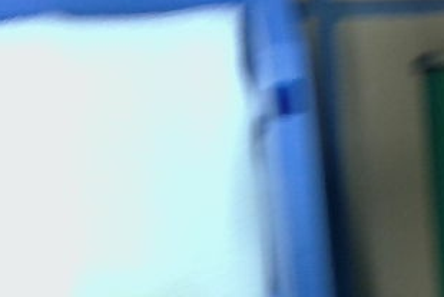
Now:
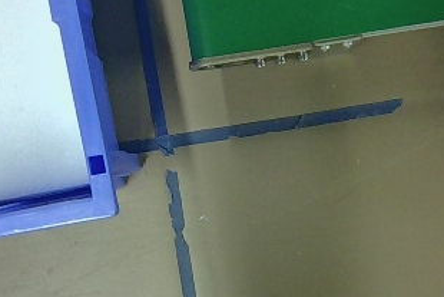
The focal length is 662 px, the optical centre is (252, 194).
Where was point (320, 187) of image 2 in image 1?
out of view
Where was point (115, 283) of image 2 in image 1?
out of view
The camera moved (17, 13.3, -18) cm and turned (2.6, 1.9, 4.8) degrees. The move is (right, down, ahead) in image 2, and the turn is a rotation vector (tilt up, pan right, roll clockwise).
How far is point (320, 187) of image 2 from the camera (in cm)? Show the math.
Same point in image 1: out of view, so can't triangulate
Depth by eye ≈ 50.2 cm
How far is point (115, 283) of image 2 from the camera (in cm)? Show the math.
Same point in image 1: out of view, so can't triangulate
Depth by eye ≈ 50.1 cm
